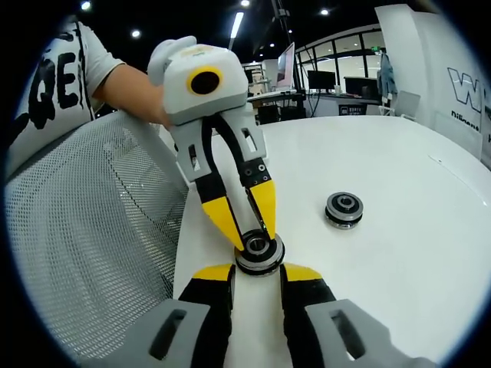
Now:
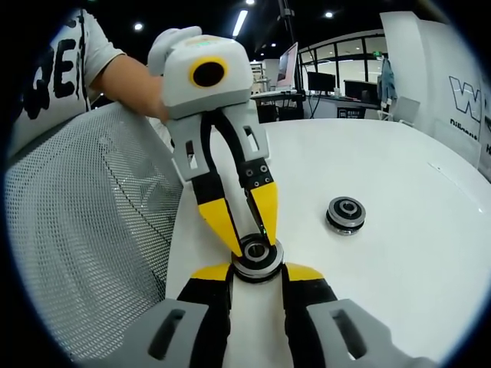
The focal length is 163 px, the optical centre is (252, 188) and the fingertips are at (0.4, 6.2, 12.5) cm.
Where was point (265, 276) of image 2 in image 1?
[266, 268]
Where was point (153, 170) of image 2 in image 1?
[159, 174]
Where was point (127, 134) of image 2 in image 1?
[132, 140]
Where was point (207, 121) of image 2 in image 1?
[207, 125]
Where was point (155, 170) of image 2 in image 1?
[160, 174]
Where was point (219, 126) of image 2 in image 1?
[219, 129]
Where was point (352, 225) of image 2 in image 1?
[350, 218]
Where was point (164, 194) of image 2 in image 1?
[170, 196]
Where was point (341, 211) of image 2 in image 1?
[339, 206]
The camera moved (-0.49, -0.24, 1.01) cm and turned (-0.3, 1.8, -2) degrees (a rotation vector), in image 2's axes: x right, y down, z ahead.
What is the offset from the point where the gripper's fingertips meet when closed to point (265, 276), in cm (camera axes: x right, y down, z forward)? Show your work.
In image 1: (266, 268)
Lens distortion: too large to triangulate
Estimated depth ≈ 10.8 cm
Right of the camera ≈ 1.0 cm
Down from the camera ≈ 6.5 cm
Offset = (right, down, depth) − fingertips = (1.0, 6.5, 10.8) − (0.4, 6.2, 12.5) = (0.6, 0.3, -1.7) cm
Between the fingers? yes
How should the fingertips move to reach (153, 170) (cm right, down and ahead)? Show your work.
In image 1: (159, 174)
Lens distortion: too large to triangulate
Estimated depth ≈ 22.0 cm
Right of the camera ≈ -15.5 cm
Down from the camera ≈ -2.8 cm
Offset = (right, down, depth) − fingertips = (-15.5, -2.8, 22.0) − (0.4, 6.2, 12.5) = (-15.9, -9.0, 9.5) cm
Between the fingers? no
